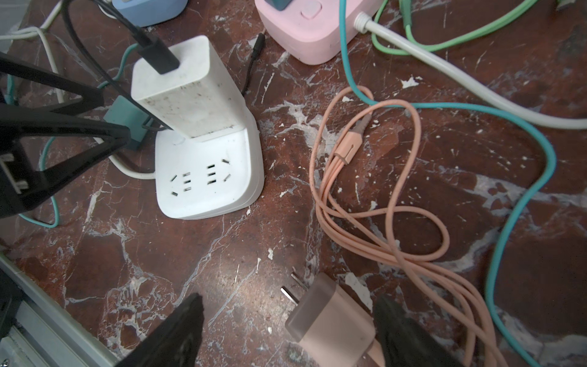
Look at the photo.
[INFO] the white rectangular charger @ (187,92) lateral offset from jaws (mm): left: 58
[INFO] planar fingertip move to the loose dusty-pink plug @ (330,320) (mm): right: 30 / down: 45
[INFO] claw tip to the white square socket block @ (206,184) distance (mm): 114
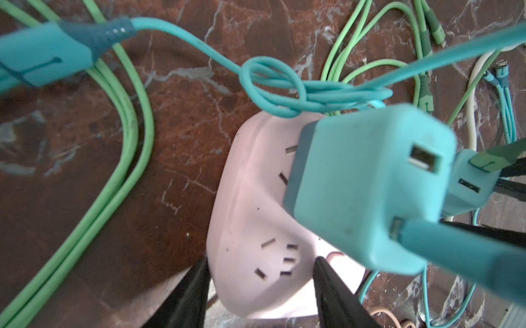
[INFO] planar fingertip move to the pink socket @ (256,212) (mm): left: 1 / up: 33
